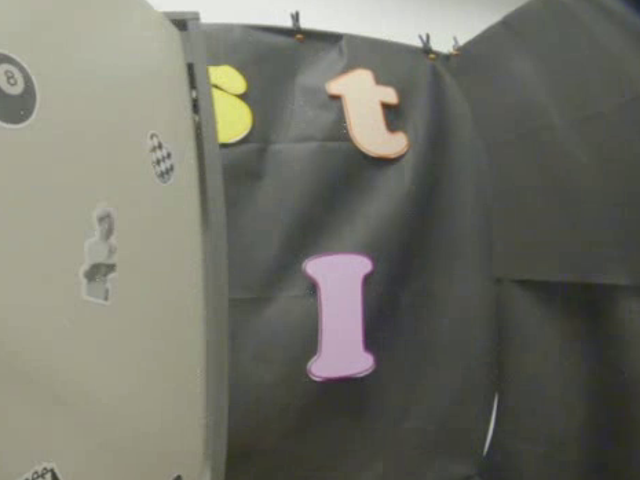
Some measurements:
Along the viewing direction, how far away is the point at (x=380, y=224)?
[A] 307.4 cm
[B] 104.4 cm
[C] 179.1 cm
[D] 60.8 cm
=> [B]
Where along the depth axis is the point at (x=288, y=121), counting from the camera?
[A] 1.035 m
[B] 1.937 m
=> [A]
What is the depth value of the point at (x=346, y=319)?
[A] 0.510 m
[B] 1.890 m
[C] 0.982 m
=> [C]
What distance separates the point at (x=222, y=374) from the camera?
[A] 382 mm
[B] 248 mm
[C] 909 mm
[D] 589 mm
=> [A]
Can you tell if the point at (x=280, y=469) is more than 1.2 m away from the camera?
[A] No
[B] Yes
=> [A]
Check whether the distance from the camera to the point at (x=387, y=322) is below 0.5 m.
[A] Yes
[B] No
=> [B]
